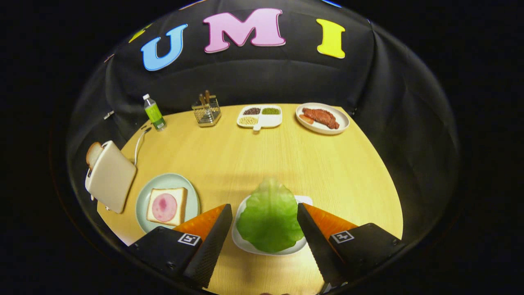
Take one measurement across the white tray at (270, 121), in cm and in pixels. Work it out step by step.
Physical size ≈ 16.4 cm
Edge pixels: (238, 117), (282, 117)
Size in pixels = 282 − 238 = 44 px
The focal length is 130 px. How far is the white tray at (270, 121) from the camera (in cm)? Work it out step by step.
Distance = focal length × physical size / size in pixels = 130 × 16.4 / 44 = 48.5 cm
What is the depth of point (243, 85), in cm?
57.7
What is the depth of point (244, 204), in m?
0.240
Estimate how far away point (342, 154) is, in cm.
33.7
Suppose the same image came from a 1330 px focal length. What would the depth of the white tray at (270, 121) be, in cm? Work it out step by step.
Distance = focal length × physical size / size in pixels = 1330 × 16.4 / 44 = 495.7 cm
